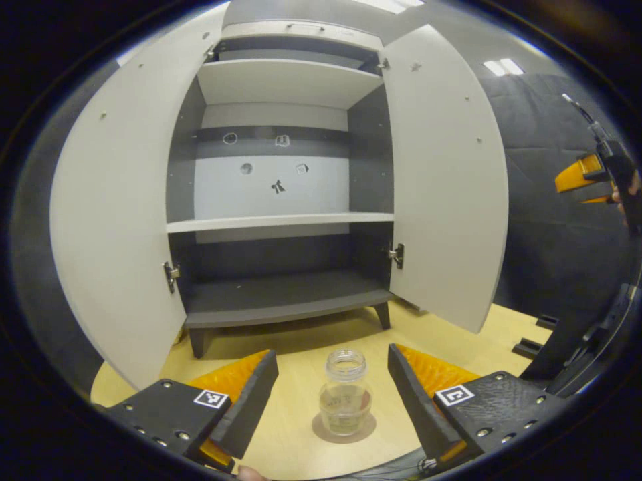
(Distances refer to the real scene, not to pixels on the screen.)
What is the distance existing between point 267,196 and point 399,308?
1.933 ft

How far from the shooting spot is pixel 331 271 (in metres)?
0.67

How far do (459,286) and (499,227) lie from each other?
13.9cm

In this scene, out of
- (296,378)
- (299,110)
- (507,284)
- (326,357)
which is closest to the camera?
(296,378)

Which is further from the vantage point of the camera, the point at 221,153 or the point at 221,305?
the point at 221,153

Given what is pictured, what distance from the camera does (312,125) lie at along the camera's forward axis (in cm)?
65.8

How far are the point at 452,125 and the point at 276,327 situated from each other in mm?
674

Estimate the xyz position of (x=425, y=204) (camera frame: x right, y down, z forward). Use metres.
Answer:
(0.203, -0.082, 0.377)

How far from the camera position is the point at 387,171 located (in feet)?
1.67

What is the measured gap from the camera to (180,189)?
0.43m

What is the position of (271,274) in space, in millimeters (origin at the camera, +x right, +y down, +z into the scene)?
(-156, 119, 647)

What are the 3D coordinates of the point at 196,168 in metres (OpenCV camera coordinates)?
(-0.390, -0.257, 0.549)

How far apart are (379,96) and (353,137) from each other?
0.684 feet

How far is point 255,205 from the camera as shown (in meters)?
0.65

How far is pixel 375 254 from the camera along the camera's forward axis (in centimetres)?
57.3

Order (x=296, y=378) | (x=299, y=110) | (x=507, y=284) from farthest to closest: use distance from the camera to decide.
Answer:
(x=507, y=284)
(x=299, y=110)
(x=296, y=378)

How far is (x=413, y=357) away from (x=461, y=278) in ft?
0.85

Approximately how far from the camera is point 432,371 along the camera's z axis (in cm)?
9.1

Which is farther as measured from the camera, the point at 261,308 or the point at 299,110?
the point at 299,110

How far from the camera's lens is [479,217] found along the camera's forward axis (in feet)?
0.86

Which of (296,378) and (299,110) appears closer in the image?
(296,378)

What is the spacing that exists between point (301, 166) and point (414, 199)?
1.370 ft

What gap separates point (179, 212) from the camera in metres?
0.44
